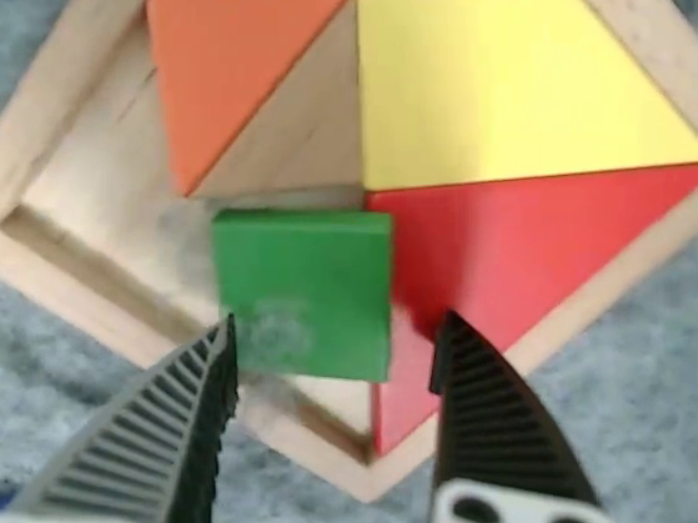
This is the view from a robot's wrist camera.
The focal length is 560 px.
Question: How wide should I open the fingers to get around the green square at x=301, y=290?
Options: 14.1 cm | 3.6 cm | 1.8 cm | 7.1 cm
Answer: 3.6 cm

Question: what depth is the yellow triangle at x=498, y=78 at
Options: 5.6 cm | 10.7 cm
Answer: 10.7 cm

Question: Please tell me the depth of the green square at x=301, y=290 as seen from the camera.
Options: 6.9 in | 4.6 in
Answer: 4.6 in

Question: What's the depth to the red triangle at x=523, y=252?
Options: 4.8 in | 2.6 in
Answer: 4.8 in

